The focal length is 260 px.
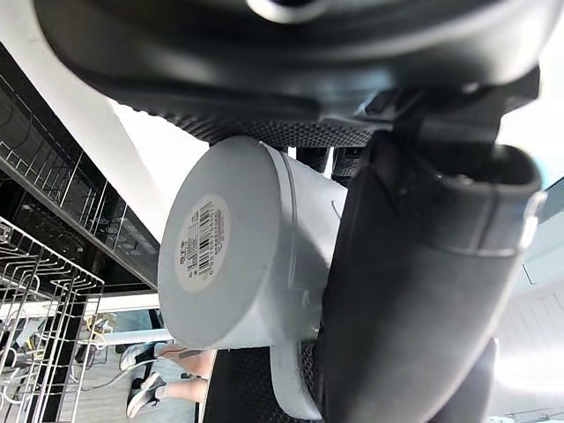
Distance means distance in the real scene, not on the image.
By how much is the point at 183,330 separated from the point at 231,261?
29 mm

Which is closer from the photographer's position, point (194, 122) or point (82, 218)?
point (194, 122)

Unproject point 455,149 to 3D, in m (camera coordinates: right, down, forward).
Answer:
(0.030, -0.014, 0.048)

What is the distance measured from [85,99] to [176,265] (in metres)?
0.163

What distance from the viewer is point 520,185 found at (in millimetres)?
46

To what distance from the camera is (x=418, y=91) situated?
0.049 metres

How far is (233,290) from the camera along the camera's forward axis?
2.78 inches

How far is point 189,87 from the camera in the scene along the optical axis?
52 mm

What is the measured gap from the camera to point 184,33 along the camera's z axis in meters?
0.043

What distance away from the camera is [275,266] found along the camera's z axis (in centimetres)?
6.6

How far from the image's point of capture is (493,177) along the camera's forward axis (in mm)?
47

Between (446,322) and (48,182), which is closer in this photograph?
(446,322)

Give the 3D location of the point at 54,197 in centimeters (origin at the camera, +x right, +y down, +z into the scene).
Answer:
(-29.2, -3.2, 31.5)

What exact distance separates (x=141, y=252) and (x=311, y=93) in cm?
49.9

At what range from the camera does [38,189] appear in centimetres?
29.9

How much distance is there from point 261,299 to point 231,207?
0.030m

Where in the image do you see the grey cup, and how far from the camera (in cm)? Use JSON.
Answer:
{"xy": [256, 265], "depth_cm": 6.7}

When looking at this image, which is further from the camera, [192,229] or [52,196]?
[52,196]
